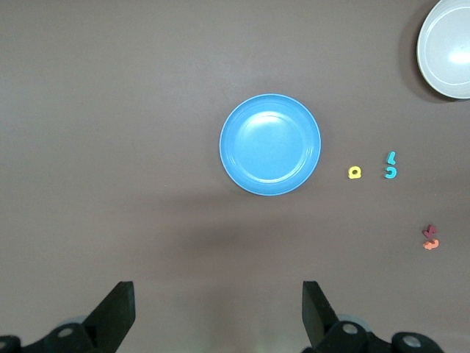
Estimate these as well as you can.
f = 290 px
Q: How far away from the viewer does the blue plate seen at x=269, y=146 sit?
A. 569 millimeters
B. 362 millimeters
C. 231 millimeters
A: A
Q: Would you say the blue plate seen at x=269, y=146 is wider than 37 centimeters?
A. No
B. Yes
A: A
